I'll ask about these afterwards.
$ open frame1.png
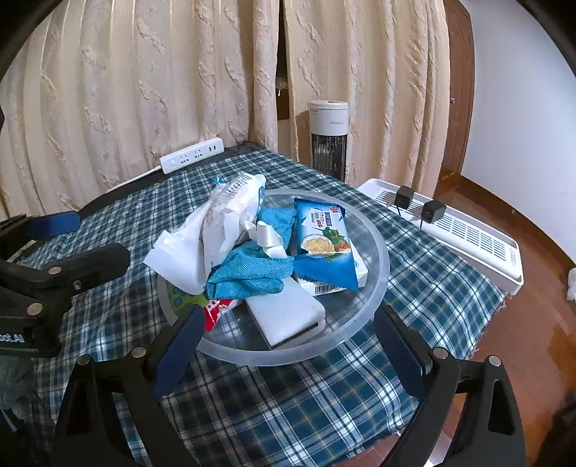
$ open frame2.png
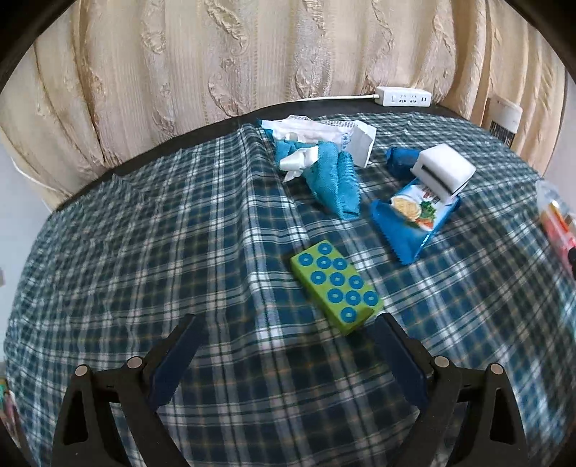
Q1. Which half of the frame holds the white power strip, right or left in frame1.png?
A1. left

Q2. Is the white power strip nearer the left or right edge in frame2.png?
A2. right

